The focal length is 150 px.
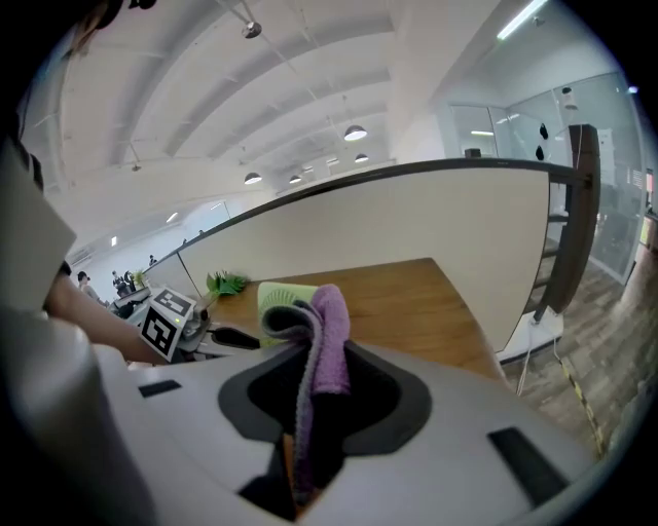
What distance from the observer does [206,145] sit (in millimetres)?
2914

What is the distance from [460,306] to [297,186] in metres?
6.613

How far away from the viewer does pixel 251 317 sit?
1.306 ft

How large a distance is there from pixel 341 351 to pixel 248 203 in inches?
259.86

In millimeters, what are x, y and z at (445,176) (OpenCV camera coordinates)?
(310, -239, 333)

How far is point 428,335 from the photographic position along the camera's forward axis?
0.727ft

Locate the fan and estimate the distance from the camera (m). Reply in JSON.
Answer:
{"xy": [281, 297], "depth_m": 0.194}

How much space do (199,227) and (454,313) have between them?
286.13 inches

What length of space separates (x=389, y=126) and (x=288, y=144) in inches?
126.29

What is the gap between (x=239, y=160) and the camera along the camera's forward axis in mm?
4298

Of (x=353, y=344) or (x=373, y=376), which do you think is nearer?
(x=373, y=376)

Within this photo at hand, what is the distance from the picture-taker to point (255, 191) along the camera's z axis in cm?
545.2

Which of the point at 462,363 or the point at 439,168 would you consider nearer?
the point at 462,363

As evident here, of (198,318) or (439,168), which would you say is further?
(439,168)

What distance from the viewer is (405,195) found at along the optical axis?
383 mm

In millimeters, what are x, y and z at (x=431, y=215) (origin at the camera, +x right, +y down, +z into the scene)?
(283, -138, 386)

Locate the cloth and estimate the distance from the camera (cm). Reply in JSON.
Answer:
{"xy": [323, 339], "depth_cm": 9.7}

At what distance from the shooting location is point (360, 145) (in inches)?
185.63

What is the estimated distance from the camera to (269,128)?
331.7 centimetres
